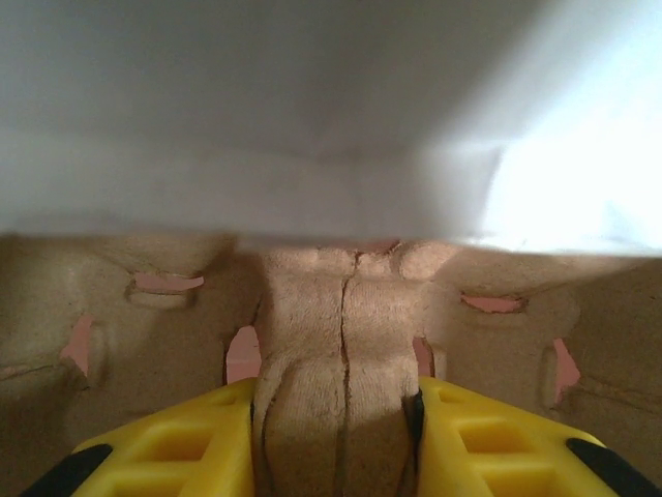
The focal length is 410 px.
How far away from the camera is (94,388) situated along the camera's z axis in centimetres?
9.9

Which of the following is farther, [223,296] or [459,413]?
[223,296]

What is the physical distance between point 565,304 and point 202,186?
0.10m

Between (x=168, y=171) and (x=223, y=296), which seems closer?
(x=168, y=171)

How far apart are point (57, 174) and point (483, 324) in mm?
106

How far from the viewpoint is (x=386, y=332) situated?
79 mm

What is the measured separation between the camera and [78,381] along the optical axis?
99mm

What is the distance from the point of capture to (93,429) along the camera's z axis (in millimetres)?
100

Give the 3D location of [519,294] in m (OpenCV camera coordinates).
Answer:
(0.051, 0.013, 0.111)

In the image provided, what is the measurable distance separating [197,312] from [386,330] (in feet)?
0.16

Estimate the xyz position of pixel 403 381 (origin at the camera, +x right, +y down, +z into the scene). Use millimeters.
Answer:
(14, 25, 77)

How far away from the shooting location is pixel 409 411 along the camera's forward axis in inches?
2.98

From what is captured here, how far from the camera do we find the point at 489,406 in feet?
0.24

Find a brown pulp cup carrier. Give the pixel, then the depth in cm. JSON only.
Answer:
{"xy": [341, 311], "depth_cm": 7.8}

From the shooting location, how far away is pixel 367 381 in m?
0.07

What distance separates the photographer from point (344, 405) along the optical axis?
7.2 cm

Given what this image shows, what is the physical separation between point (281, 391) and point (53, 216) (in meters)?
0.05
